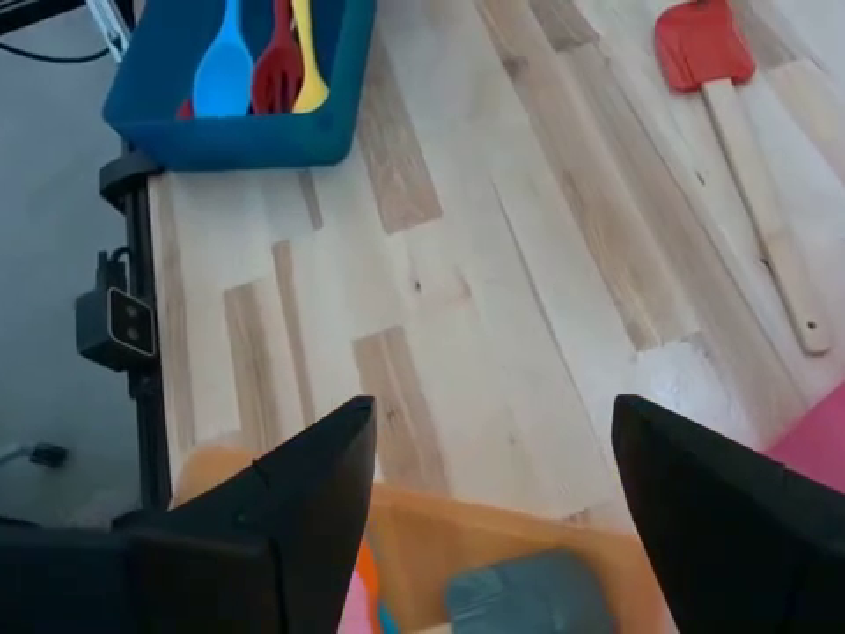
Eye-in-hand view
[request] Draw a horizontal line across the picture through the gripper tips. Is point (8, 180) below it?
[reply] No.
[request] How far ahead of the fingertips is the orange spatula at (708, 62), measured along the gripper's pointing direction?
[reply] 14.9 in forward.
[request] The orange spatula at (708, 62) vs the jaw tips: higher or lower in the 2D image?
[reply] The orange spatula at (708, 62) is higher in the 2D image.
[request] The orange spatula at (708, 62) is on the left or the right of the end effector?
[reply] Confirmed: right.
